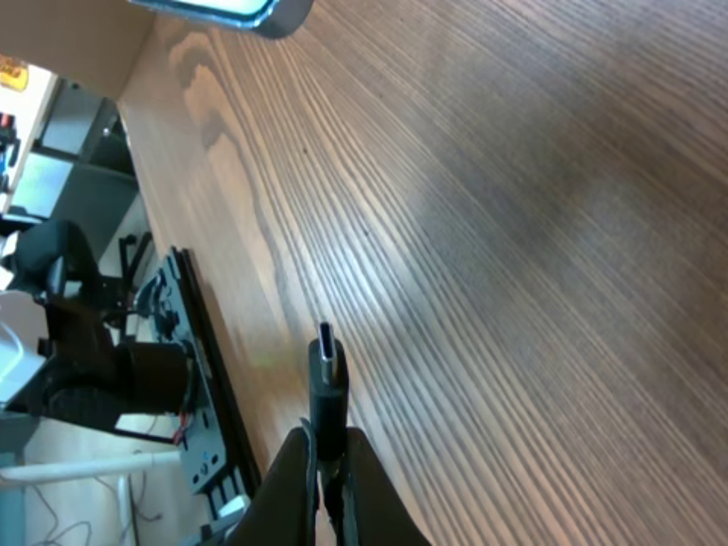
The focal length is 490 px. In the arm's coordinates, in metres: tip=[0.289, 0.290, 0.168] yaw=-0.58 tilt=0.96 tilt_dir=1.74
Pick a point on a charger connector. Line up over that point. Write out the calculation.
Charger connector: pixel (326, 372)
Going straight down, the gripper lands at: (608, 409)
Error right in the picture ≈ 0.005 m (measured parallel to the ground, though from here the point appears left of the landing spot)
Error up in the picture ≈ 0.015 m
Picture right, in the arm's axes = (cos(yaw), sin(yaw)) = (cos(-0.58), sin(-0.58)) = (0.836, -0.548)
Picture up, in the arm's axes = (-sin(yaw), cos(yaw)) = (0.548, 0.836)
Move = error right × picture right + error up × picture up = 0.005 × (0.836, -0.548) + 0.015 × (0.548, 0.836) = (0.012, 0.010) m
New position = tip + move = (0.289, 0.290) + (0.012, 0.010) = (0.301, 0.300) m
Length of the move = √(0.012² + 0.010²) = 0.016 m
Already lined up (within 0.02 m)? 0.016 < 0.02, so yes
